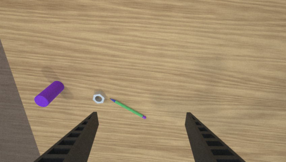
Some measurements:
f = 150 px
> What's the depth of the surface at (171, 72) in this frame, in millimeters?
334 millimeters
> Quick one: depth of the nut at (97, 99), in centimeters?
36.8 centimeters
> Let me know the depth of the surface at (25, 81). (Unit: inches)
14.1 inches
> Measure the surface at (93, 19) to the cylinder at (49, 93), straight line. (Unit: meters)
0.178 meters
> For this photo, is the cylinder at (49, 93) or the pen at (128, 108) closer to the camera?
the cylinder
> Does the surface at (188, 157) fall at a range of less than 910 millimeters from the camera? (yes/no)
yes
